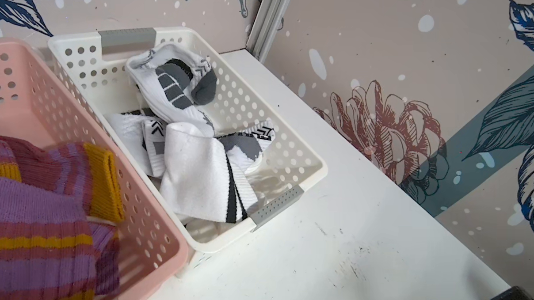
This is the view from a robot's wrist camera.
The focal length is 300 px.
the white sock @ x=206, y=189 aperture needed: 0.08 metres
